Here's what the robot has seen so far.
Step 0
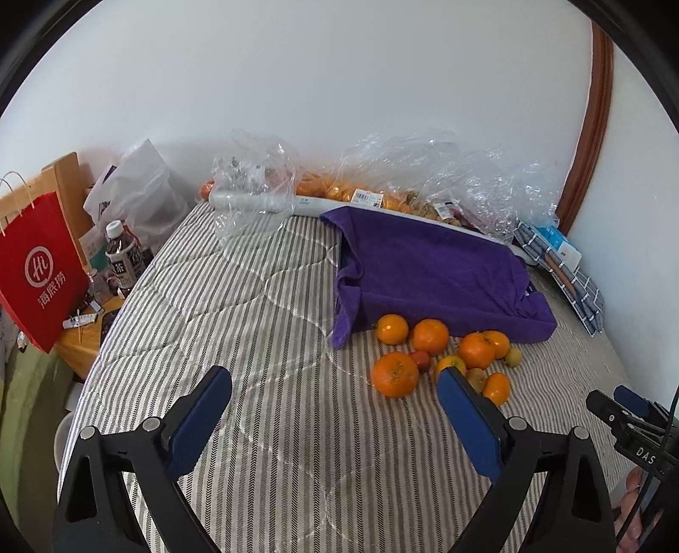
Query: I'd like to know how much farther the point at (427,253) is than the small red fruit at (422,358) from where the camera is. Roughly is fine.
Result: 6 in
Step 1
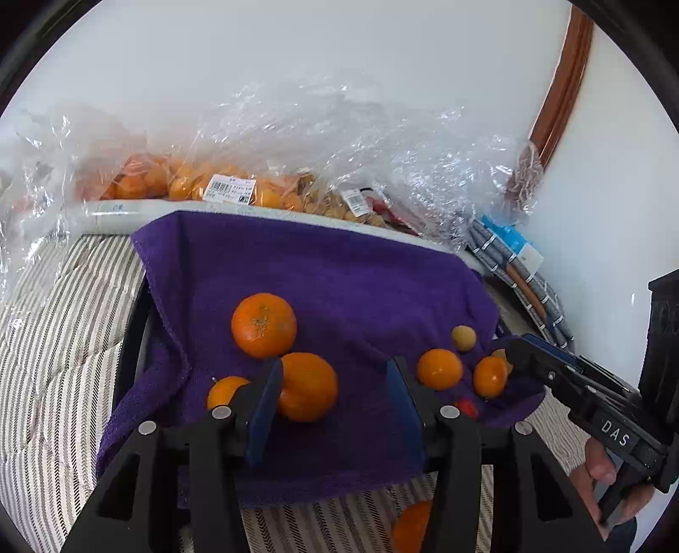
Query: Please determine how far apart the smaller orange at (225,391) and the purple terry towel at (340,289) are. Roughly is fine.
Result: 6 in
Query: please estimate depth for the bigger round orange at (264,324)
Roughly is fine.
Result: 6 in
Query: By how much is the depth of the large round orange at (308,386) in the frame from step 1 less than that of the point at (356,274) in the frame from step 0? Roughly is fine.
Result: 7 in
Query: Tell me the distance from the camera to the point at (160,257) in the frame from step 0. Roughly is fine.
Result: 12 in
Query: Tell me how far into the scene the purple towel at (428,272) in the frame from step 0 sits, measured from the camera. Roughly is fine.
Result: 14 in
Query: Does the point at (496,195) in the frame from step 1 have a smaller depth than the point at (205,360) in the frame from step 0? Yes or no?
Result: no
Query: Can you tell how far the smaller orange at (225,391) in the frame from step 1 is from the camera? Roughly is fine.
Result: 4 in
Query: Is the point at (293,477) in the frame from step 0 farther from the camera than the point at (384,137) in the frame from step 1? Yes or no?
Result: no
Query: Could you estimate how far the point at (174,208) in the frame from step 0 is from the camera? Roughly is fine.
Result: 18 in
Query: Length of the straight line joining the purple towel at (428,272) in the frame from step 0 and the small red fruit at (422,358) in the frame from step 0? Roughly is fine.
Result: 6 in
